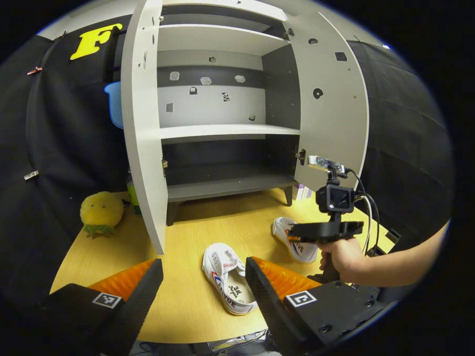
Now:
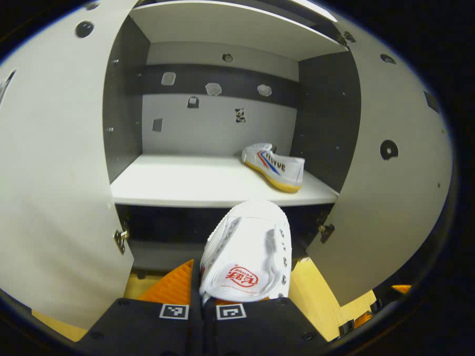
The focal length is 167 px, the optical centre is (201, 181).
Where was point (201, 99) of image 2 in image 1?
[198, 88]
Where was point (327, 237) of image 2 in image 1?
[303, 160]
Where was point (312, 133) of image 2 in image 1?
[276, 101]
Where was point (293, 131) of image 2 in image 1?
[264, 103]
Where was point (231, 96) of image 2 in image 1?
[218, 84]
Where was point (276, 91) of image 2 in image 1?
[248, 78]
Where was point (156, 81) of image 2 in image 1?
[166, 78]
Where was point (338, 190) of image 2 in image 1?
[299, 128]
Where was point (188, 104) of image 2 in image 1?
[190, 92]
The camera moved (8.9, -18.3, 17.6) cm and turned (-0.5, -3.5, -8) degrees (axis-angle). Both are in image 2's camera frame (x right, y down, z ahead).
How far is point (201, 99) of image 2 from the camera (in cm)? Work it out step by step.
Match in image 1: (198, 88)
Lens distortion: too large to triangulate
Estimated depth ≈ 43.2 cm
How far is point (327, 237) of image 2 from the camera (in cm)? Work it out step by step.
Match in image 1: (303, 160)
Lens distortion: too large to triangulate
Estimated depth ≈ 28.5 cm
